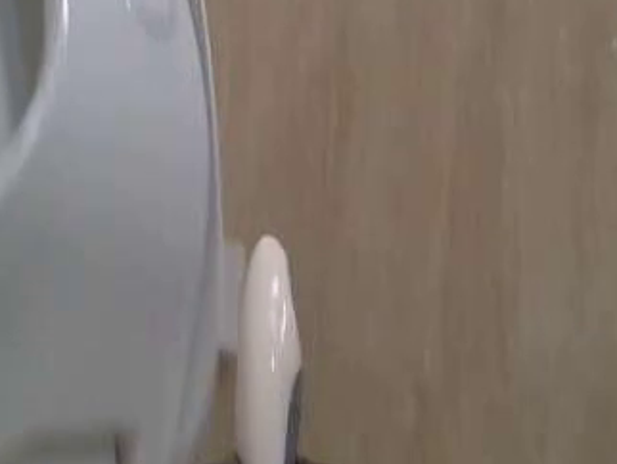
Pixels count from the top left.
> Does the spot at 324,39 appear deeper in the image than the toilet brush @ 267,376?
Yes
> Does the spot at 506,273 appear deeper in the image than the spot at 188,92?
Yes
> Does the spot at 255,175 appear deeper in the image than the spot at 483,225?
Yes
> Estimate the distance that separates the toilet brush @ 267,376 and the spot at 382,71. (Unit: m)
Around 0.462 m.
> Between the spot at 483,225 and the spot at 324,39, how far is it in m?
Close to 0.231 m.
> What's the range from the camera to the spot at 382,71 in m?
The camera is 0.625 m from the spot at 382,71.
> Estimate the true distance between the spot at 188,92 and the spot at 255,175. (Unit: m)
About 0.402 m, straight-line.
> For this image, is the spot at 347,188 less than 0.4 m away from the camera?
No
